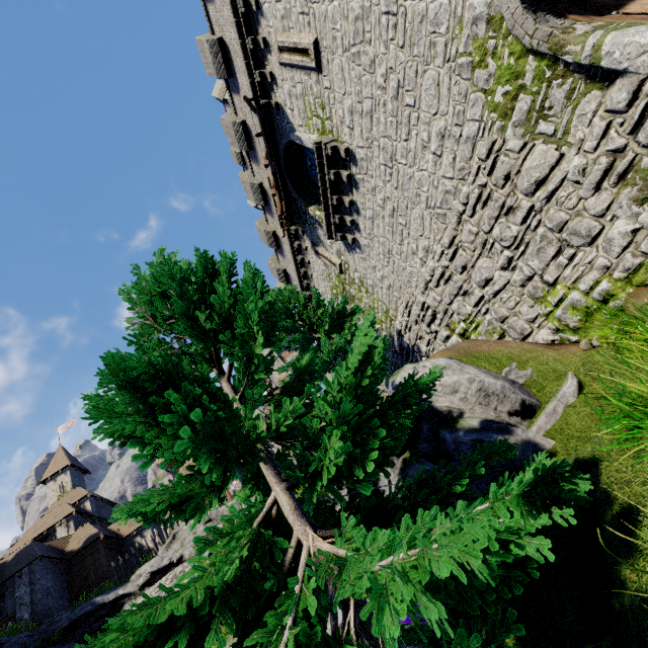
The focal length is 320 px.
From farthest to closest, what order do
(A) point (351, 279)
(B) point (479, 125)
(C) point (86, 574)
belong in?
1. (C) point (86, 574)
2. (A) point (351, 279)
3. (B) point (479, 125)

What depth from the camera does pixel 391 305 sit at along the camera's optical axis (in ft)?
47.3

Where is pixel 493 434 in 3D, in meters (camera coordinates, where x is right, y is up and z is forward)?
(2.76, -1.81, 5.28)

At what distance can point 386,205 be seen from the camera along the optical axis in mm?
11180

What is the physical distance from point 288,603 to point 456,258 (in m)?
8.89

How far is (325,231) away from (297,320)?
4670mm

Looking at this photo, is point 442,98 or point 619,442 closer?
point 619,442

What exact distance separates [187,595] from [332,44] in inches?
486

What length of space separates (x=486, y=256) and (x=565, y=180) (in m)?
2.48

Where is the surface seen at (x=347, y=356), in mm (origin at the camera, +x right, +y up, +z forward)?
(209, -288, 2840)

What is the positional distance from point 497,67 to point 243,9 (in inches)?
387

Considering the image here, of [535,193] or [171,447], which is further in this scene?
[535,193]

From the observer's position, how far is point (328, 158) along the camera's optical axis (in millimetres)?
11773

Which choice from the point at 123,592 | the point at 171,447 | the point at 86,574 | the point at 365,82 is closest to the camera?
the point at 171,447

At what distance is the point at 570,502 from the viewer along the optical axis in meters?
1.38

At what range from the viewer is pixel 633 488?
3039 mm

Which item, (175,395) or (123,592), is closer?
(175,395)

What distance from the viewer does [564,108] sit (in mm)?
5922

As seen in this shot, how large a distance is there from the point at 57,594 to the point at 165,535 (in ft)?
31.0

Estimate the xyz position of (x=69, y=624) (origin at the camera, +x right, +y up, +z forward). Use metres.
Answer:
(-15.85, -18.69, 20.17)

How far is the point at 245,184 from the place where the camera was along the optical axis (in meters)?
18.4

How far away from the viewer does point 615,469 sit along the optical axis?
3.43 metres

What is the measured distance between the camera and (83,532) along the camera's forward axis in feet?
101
